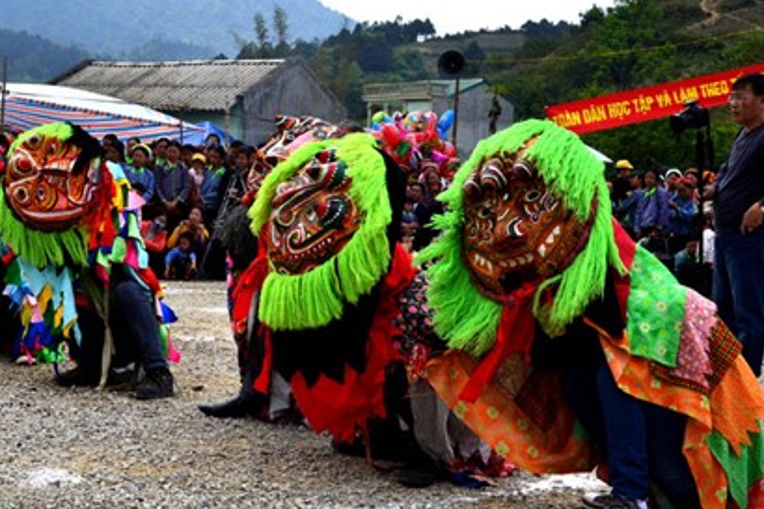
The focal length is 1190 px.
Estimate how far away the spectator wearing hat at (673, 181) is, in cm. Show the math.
Edges: (672, 167), (672, 192)
True size ≈ 27.5 cm
Size in pixels = 192 − 167 = 25 px
Distance = focal length × true size / size in pixels = 1190 × 27.5 / 25 = 1309.0 cm
